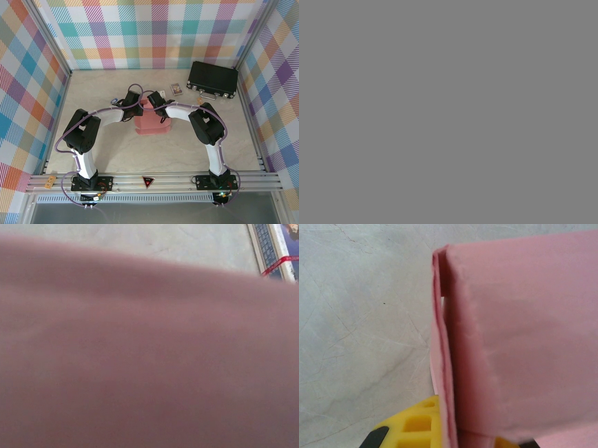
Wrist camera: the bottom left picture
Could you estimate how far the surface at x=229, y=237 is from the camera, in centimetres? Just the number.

16.1

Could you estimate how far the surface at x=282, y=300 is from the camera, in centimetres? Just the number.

15.2

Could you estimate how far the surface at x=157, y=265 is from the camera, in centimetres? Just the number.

14.1

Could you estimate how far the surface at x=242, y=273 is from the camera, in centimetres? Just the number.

15.4

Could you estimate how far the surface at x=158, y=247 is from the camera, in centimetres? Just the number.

14.6

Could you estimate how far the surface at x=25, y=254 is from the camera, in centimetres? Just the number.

12.4

